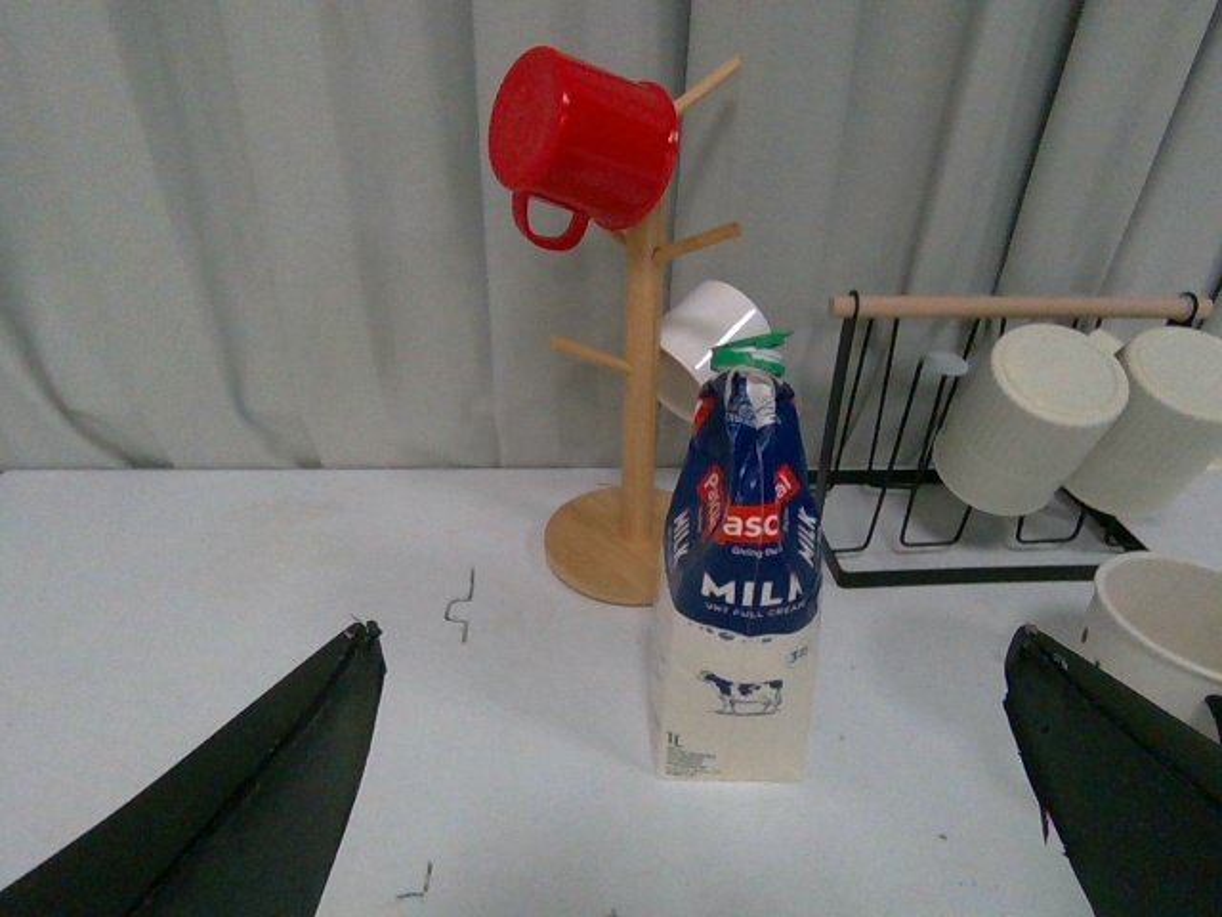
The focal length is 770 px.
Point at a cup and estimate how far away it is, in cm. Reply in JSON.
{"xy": [583, 138], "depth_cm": 33.8}
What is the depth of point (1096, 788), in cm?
8.3
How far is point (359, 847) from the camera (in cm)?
34.3
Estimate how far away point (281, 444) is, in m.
0.600
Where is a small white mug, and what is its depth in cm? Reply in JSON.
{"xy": [1028, 415], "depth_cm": 41.3}
